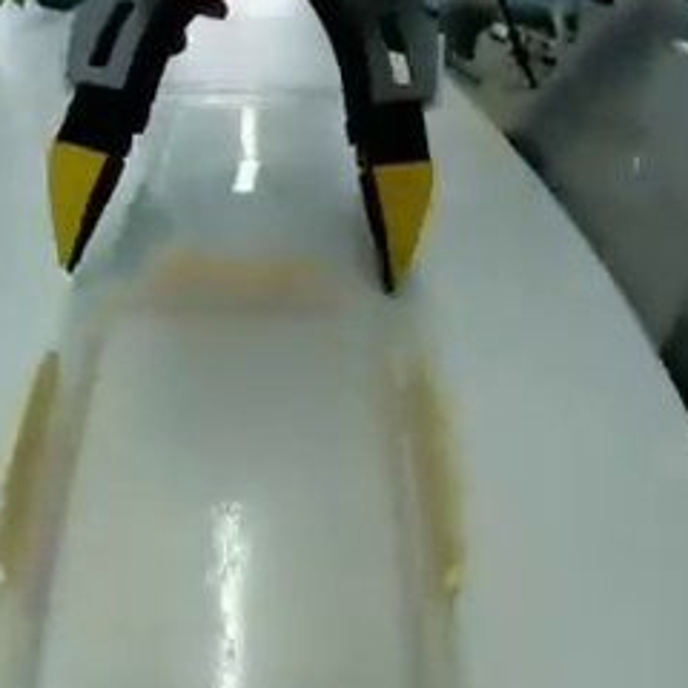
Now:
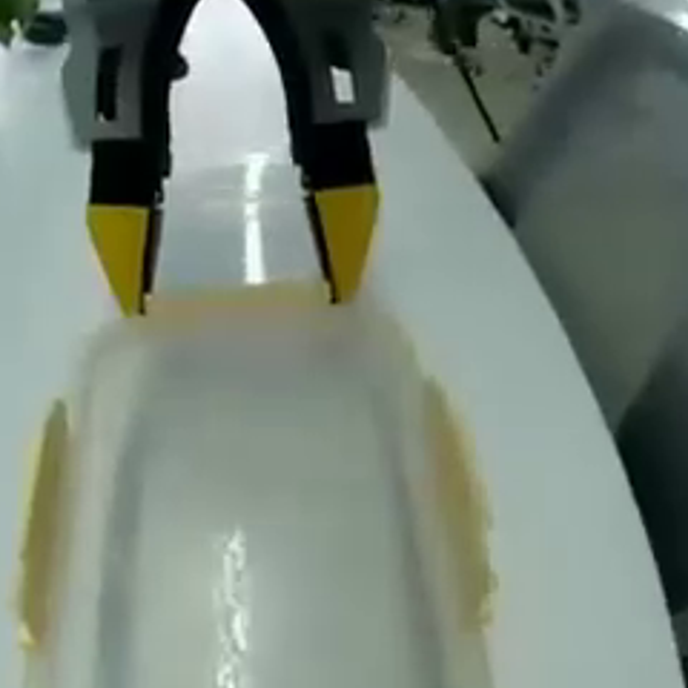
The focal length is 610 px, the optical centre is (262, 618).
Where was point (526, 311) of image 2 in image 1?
[562, 252]
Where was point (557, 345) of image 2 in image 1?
[596, 284]
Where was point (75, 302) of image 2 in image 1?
hidden
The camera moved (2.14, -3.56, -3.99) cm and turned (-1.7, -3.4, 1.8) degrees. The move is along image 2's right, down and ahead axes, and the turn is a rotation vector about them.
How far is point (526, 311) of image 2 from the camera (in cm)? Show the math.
In image 1: (562, 252)
Lens distortion: too large to triangulate
Depth ≈ 25.6 cm
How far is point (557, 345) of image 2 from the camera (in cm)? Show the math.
In image 1: (596, 284)
Lens distortion: too large to triangulate
Depth ≈ 24.6 cm
